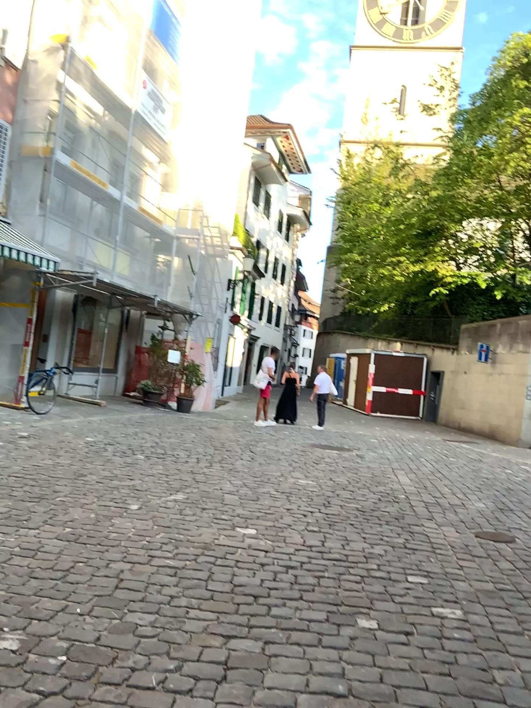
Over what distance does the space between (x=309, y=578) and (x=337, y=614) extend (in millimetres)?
504

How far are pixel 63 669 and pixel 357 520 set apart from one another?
3131 millimetres

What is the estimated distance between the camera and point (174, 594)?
2982mm

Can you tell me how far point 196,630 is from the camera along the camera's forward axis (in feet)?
8.54

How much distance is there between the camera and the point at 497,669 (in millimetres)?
2508

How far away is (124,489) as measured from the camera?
4801 mm

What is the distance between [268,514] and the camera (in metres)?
4.74

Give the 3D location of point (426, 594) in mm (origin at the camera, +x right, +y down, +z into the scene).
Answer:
(892, 1372, 3256)

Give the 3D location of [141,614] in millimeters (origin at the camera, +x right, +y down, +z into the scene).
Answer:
(-573, 1244, 2738)

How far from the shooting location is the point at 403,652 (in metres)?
2.57

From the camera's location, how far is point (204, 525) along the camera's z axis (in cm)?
421

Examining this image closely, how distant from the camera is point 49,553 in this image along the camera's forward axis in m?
3.45

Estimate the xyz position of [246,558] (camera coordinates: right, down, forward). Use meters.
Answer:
(-0.11, 1.30, 3.62)

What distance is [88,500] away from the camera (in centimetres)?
444
